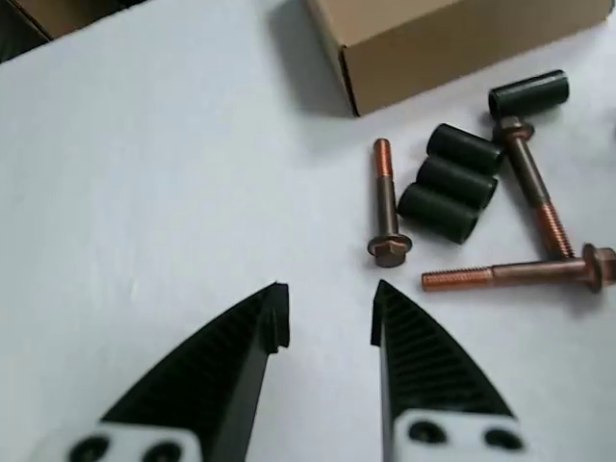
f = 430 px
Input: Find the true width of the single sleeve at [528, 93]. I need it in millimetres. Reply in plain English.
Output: The span of the single sleeve at [528, 93] from edge to edge is 19 millimetres.
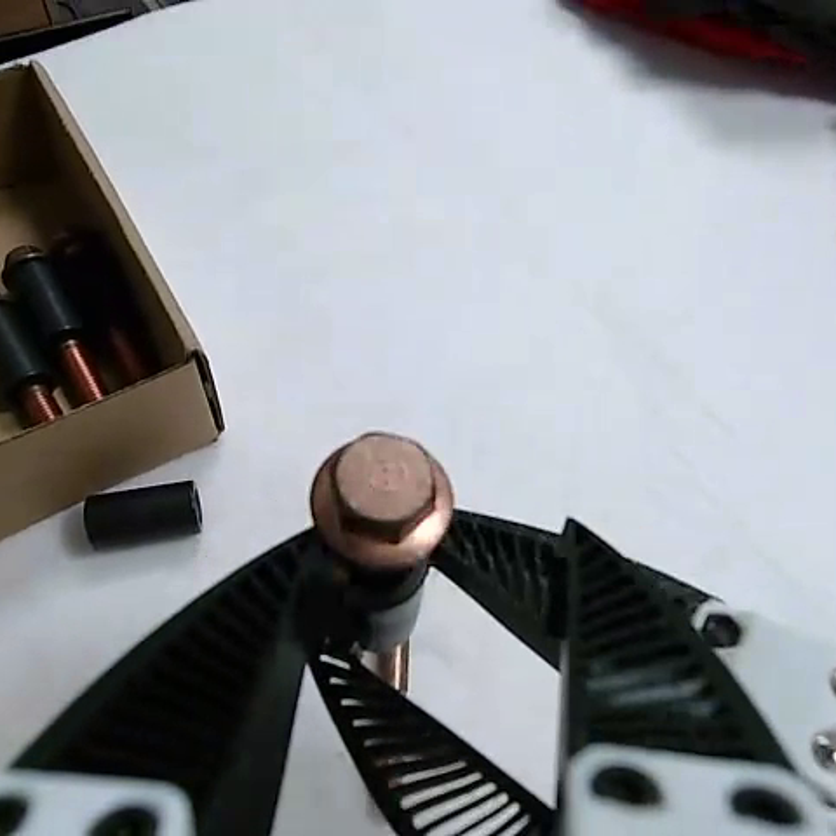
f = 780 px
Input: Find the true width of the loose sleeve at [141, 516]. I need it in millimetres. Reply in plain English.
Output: The span of the loose sleeve at [141, 516] from edge to edge is 19 millimetres.
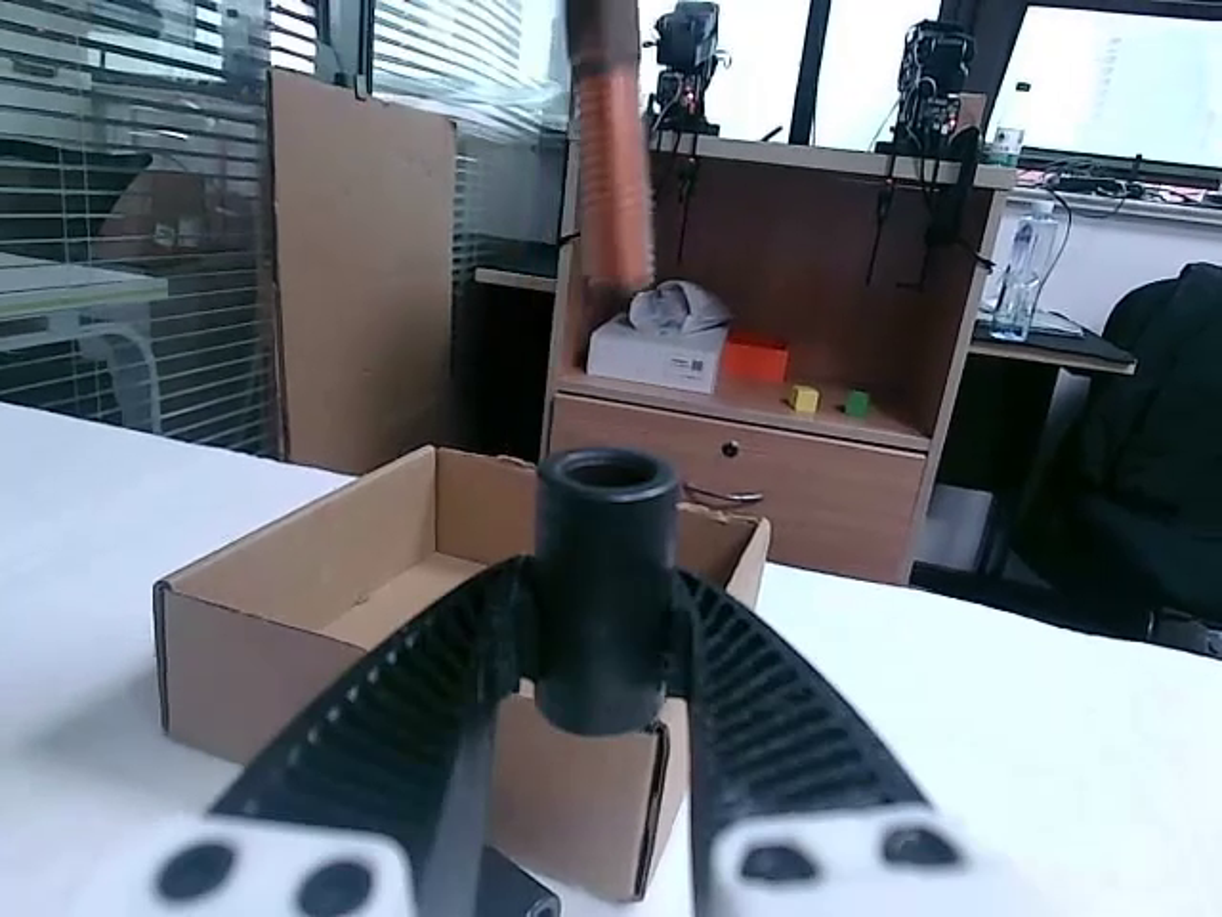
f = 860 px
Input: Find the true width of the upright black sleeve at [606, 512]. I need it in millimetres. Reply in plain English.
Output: The span of the upright black sleeve at [606, 512] from edge to edge is 20 millimetres.
